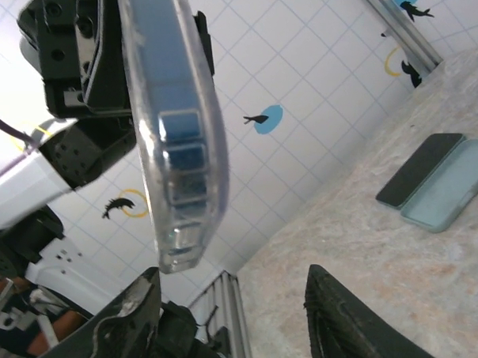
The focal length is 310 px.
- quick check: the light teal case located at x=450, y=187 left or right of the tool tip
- Right
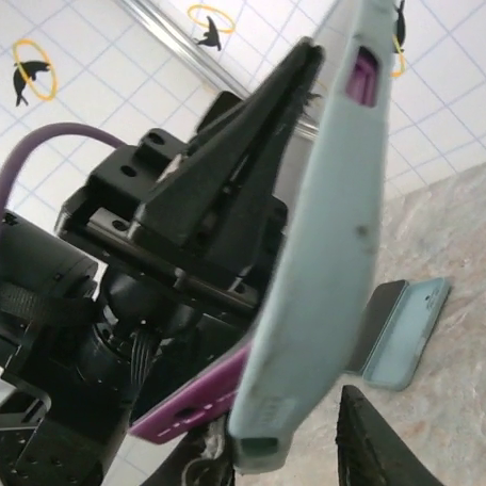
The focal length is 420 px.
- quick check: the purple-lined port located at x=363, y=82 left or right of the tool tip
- Right
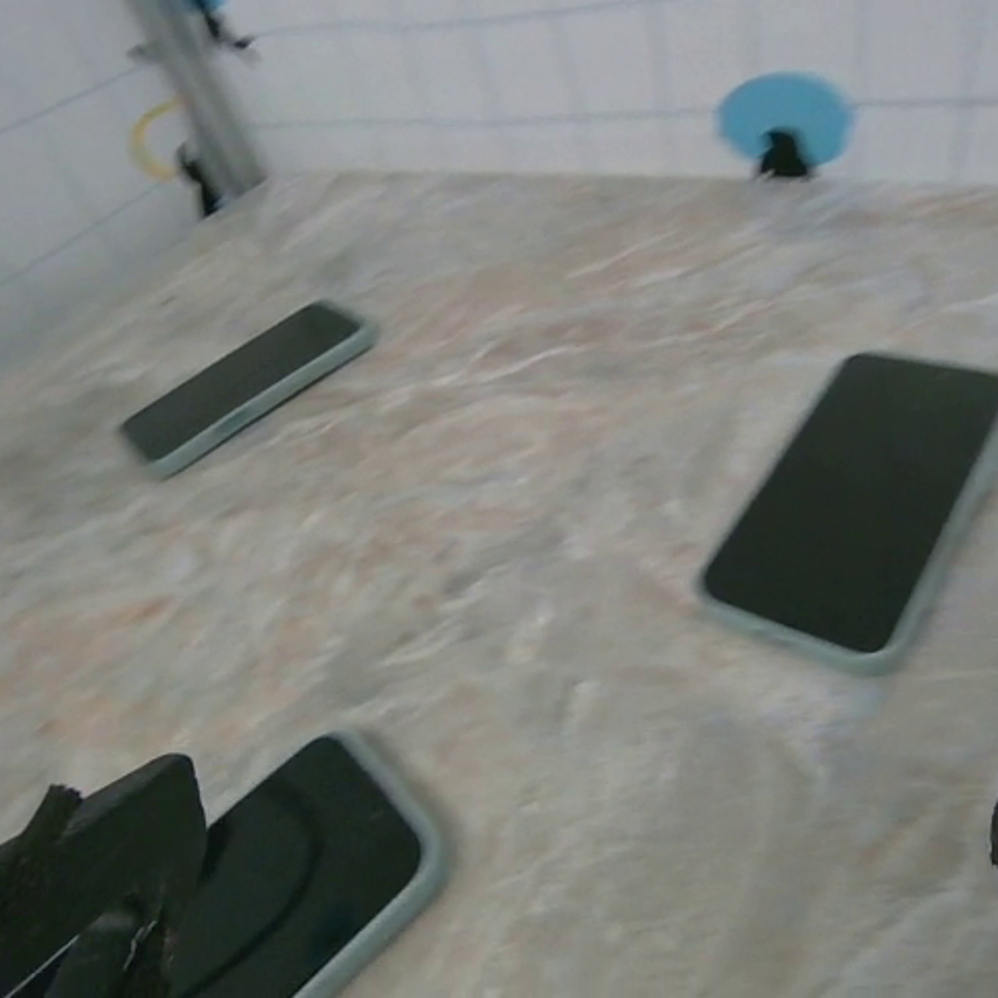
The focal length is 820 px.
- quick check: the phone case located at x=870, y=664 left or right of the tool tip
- Right
